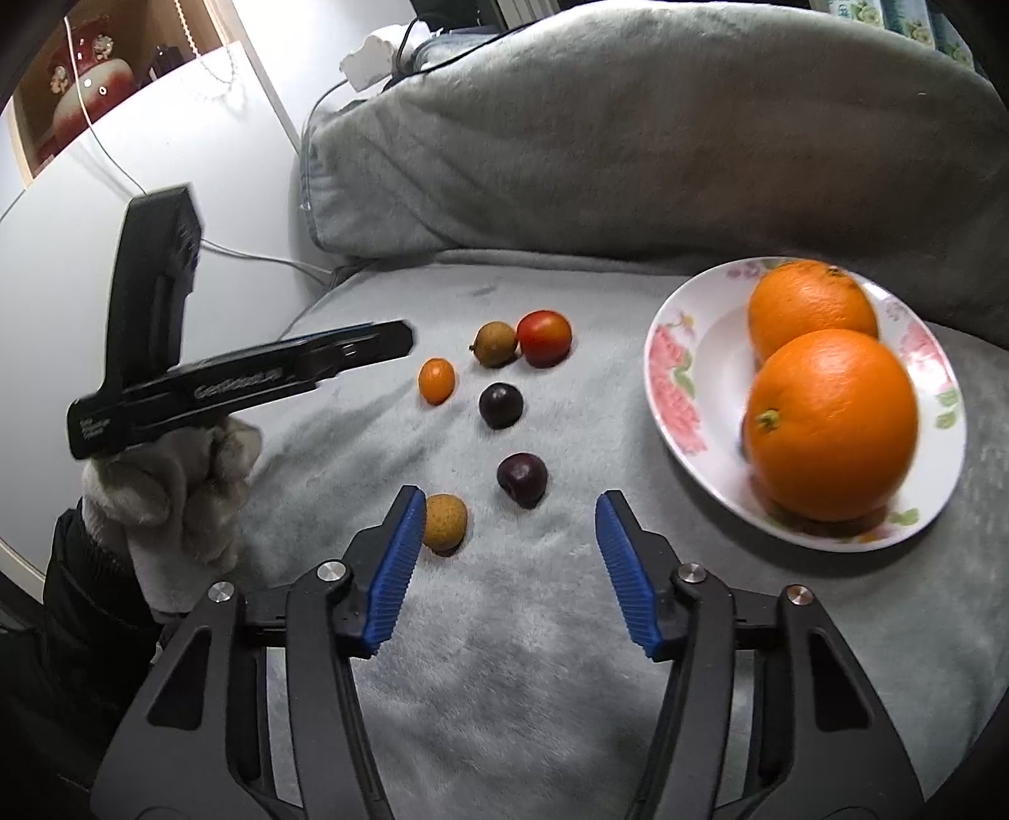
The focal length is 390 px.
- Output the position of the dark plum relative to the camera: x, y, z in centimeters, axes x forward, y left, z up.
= (17.1, -0.7, -3.7)
